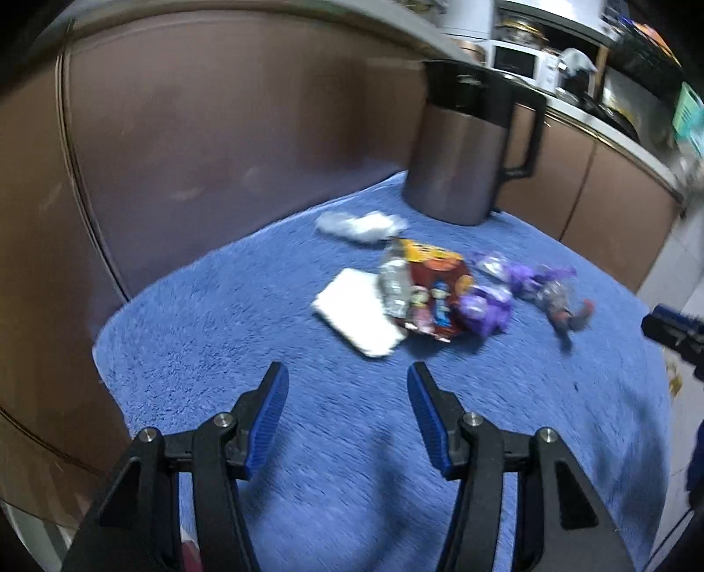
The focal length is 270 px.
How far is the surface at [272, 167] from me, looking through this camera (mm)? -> 281 mm.
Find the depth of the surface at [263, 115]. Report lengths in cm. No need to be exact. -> 23 cm.
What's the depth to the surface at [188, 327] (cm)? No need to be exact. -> 19 cm.
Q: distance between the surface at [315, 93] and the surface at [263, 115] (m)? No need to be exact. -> 0.08 m.
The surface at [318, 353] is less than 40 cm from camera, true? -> Yes.
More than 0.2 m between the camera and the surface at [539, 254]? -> Yes.
